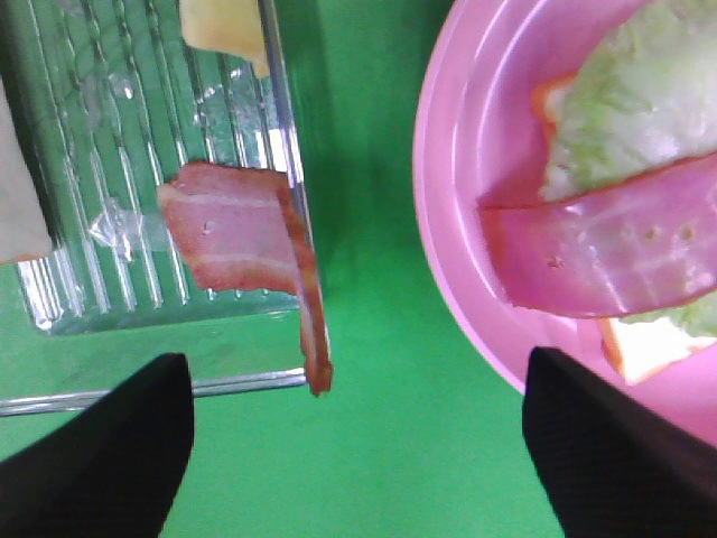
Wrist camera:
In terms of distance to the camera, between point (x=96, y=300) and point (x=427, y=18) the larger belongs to point (x=96, y=300).
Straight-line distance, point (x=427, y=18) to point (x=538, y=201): 0.073 meters.
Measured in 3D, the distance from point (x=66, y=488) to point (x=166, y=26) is 0.166 meters.
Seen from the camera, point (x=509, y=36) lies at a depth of 0.181 meters.
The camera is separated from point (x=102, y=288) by 0.219 meters.
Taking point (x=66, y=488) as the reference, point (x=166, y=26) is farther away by 0.124 meters.
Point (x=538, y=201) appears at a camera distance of 0.185 meters.
